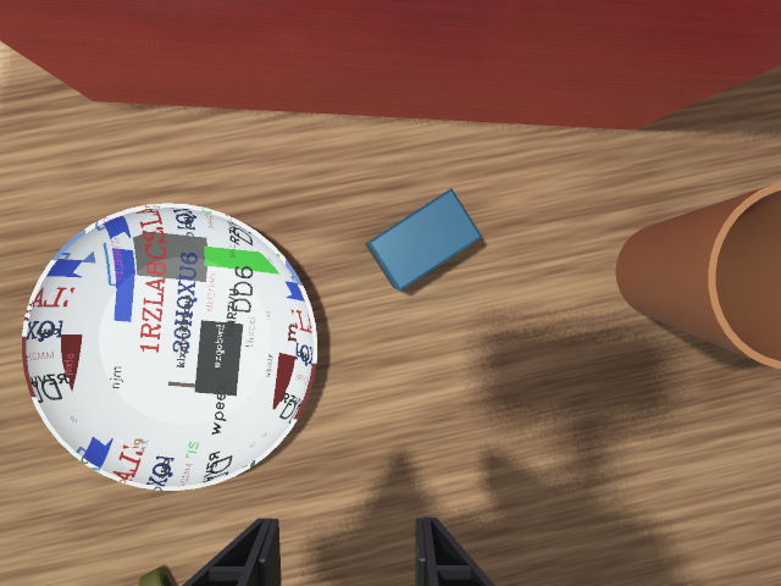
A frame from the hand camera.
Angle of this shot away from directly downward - 5°
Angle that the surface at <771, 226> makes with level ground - 84°
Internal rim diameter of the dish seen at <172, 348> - 5 inches
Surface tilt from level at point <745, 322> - 84°
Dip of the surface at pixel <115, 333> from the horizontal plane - 0°
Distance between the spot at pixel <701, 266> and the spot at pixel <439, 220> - 5 inches
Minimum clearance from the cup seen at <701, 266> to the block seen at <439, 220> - 3 inches
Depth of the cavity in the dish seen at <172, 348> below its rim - 1 inch
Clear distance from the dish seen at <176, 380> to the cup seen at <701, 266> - 6 inches
